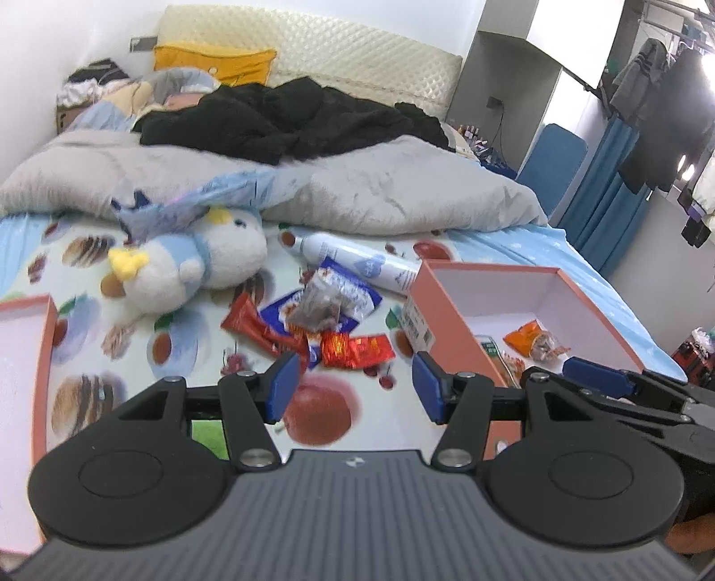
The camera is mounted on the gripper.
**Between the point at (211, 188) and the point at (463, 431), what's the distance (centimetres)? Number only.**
44.1

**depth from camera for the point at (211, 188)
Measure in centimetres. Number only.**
41.4

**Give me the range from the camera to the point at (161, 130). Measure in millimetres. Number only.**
651

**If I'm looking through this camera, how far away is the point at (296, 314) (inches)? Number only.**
17.1

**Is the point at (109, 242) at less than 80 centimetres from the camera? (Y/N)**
Y

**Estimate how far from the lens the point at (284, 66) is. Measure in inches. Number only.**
59.8

